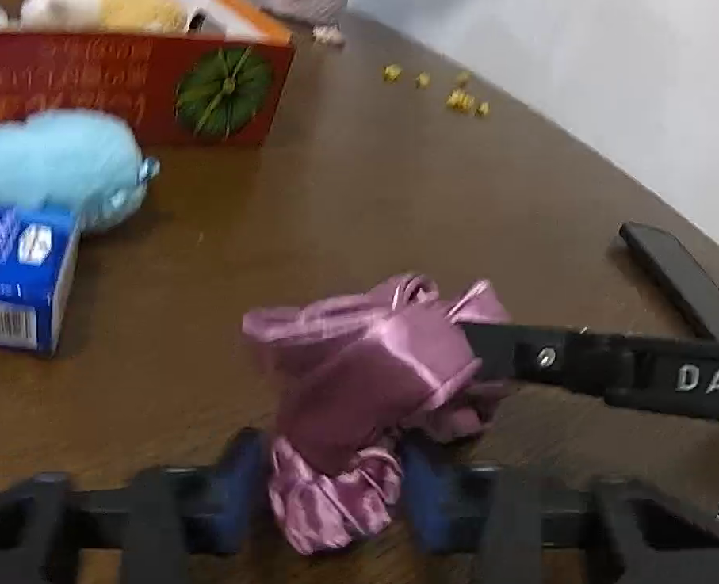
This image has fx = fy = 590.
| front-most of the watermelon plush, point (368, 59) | Watermelon plush not found. |
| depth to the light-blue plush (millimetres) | 208 |
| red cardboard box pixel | (6, 107) |
